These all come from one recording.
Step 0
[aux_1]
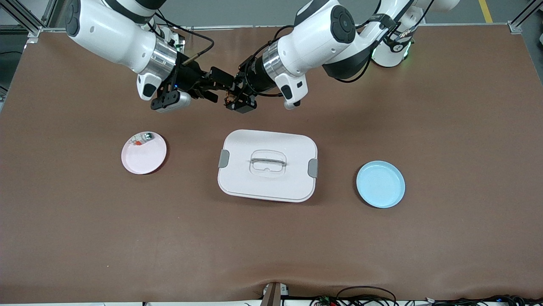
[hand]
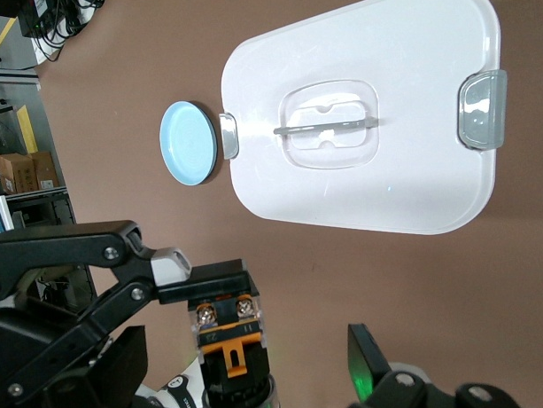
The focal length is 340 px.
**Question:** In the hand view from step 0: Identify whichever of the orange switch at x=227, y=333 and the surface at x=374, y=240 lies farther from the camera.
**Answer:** The surface at x=374, y=240

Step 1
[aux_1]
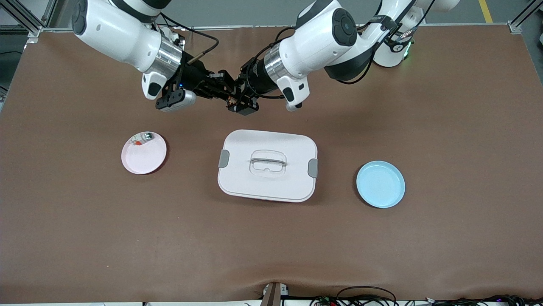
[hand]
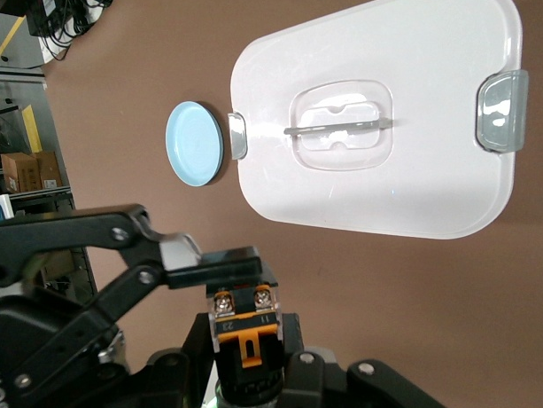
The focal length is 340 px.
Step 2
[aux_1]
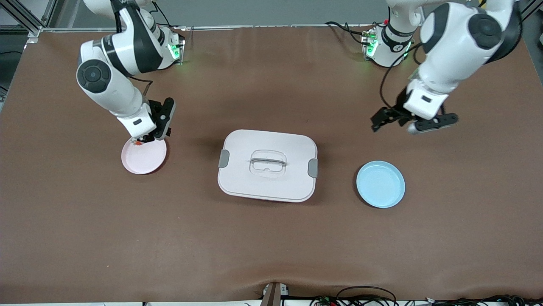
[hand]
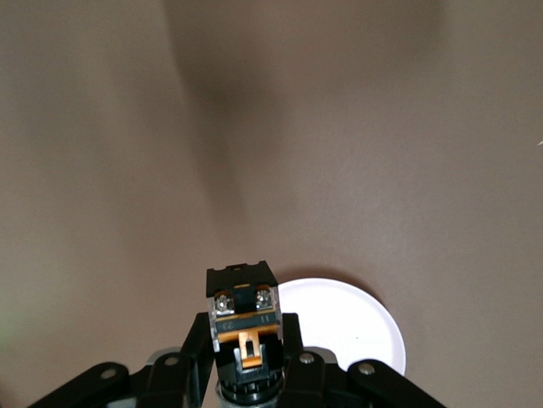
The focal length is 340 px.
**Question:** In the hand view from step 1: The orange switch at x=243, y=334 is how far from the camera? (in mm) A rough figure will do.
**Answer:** ~124 mm

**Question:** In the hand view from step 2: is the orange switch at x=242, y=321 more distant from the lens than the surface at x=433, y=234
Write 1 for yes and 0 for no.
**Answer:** 0

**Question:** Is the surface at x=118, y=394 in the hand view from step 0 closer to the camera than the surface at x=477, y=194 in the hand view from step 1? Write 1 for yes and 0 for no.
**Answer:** 1

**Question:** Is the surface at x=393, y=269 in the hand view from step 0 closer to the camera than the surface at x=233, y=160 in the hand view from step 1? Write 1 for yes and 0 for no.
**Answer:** 1

